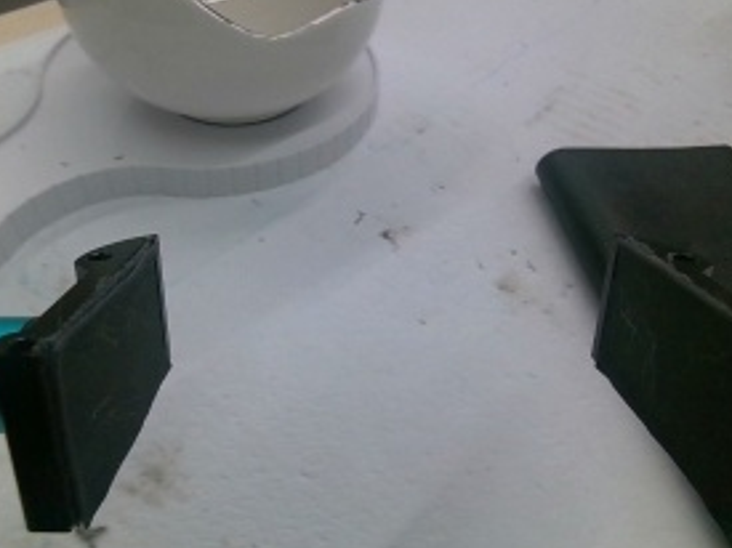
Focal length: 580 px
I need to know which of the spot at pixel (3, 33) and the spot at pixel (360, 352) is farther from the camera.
the spot at pixel (3, 33)
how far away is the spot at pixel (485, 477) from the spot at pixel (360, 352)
approximately 56 mm
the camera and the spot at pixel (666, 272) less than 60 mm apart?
no
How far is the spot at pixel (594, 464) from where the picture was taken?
approximately 184 mm
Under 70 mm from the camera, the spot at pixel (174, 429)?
no
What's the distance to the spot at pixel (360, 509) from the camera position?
approximately 167 mm
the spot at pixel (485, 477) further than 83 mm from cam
yes
